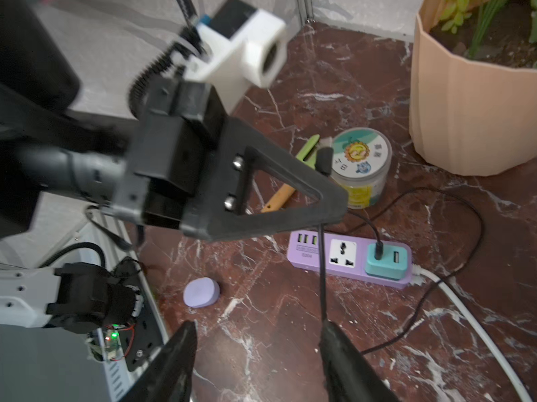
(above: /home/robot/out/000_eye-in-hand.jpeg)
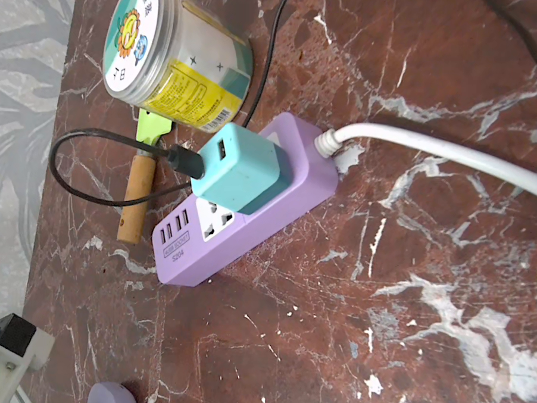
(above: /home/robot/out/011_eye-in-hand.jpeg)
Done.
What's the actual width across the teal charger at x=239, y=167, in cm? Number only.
5.2
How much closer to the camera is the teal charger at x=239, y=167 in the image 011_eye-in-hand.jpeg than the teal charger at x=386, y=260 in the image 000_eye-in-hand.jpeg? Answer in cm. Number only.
4.4
